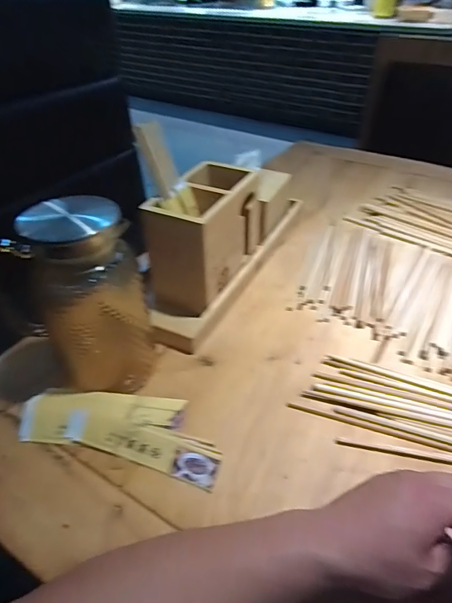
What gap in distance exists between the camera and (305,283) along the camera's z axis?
62.5cm

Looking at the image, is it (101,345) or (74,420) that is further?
(101,345)

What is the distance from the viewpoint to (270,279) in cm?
64.0

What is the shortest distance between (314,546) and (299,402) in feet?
0.608

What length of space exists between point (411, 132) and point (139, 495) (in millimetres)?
1525

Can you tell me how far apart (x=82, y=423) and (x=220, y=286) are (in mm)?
246

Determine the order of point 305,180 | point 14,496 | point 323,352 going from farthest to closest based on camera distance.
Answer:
point 305,180, point 323,352, point 14,496

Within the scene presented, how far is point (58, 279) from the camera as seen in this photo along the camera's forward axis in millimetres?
414

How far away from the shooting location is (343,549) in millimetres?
285

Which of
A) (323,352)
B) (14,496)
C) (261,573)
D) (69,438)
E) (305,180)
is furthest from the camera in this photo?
(305,180)

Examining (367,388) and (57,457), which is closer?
(57,457)

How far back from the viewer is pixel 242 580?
0.280 m

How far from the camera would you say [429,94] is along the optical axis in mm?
1353

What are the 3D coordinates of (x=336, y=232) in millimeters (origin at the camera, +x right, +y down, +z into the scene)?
(200, -125, 734)

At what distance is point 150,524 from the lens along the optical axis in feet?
1.208

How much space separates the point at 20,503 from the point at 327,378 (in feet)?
1.117

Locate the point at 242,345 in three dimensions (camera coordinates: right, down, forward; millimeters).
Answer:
(22, 57, 536)

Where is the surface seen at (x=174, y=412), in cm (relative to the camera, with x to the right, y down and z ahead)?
(-5.4, 11.8, 43.4)

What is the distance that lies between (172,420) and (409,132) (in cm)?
145.3

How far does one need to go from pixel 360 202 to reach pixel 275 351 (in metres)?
0.469

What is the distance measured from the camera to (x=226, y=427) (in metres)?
0.437

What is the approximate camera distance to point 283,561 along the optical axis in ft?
0.938

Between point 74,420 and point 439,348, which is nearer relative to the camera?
point 74,420
